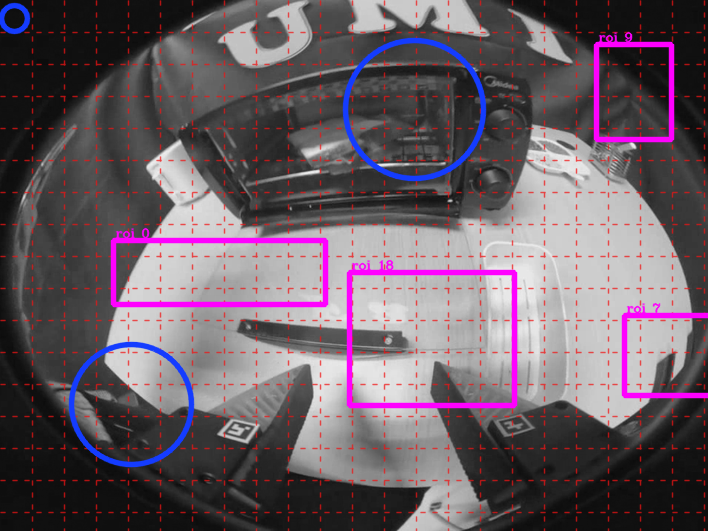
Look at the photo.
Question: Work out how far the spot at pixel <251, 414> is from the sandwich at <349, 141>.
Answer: 24.6 cm

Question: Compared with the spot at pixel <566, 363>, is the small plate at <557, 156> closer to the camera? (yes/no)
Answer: No

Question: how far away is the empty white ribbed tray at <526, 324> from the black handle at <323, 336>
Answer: 17.3 cm

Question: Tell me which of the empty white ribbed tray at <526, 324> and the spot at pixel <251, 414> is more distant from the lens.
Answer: The empty white ribbed tray at <526, 324>

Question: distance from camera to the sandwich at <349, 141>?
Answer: 20.3 cm

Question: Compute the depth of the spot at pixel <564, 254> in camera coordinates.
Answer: 19.4 cm

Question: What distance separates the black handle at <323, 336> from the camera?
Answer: 18.8 cm

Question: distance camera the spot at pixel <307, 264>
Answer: 26.2 cm

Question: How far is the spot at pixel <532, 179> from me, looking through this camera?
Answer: 28.3 cm

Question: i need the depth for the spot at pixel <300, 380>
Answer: 12.2 cm

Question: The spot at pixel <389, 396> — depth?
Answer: 15.6 cm

